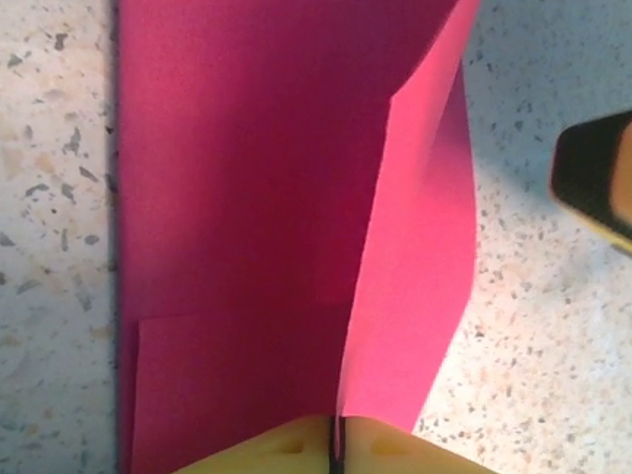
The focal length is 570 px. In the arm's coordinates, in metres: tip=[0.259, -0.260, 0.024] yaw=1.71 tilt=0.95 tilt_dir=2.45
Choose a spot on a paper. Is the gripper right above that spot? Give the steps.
Paper: at (299, 220)
Spot straight below the gripper: (280, 431)
Gap right in the image ≈ 0.000 m
Gap up in the image ≈ 0.038 m
Image right, in the arm's axes = (cos(yaw), sin(yaw)) = (cos(1.71), sin(1.71)) = (-0.139, 0.990)
Image up, in the arm's axes = (-sin(yaw), cos(yaw)) = (-0.990, -0.139)
Move = gap right × image right + gap up × image up = 0.000 × (-0.139, 0.990) + 0.038 × (-0.990, -0.139) = (-0.038, -0.005) m
Goal = tip + move = (0.259, -0.260) + (-0.038, -0.005) = (0.221, -0.265) m
Distance to move = √((-0.038)² + (-0.005)²) = 0.038 m
Lined up (within 0.02 m)? 0.038 ≥ 0.02, so no
